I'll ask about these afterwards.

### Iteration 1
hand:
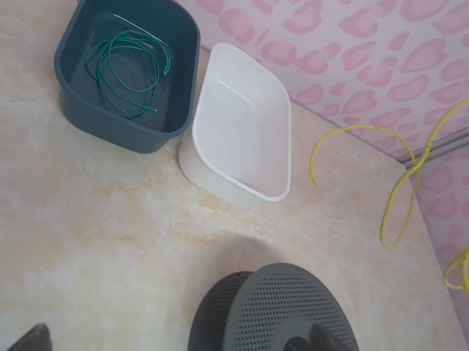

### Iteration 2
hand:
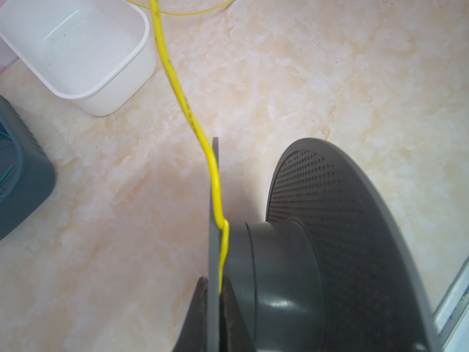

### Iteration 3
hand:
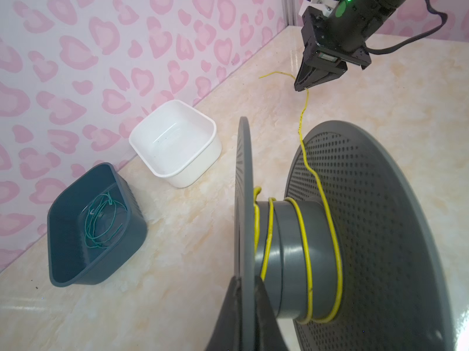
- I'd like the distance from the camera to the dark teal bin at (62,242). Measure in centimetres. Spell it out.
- Forty-two centimetres
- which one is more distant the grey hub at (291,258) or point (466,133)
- Point (466,133)
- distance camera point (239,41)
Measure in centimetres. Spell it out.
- Sixty-five centimetres
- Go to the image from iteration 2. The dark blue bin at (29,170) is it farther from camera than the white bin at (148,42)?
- Nope
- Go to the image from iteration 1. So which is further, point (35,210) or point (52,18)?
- Point (52,18)
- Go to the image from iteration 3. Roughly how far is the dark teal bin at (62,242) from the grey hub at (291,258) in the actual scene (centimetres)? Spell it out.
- Fifty centimetres
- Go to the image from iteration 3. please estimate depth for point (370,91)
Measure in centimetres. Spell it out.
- Forty-one centimetres
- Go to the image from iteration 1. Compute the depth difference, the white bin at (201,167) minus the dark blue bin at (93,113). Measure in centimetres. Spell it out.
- Seven centimetres
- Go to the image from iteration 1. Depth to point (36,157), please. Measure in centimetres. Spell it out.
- Twenty-six centimetres
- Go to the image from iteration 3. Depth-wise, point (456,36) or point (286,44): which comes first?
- Point (456,36)
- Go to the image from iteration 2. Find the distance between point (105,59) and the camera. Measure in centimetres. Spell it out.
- Thirty-two centimetres
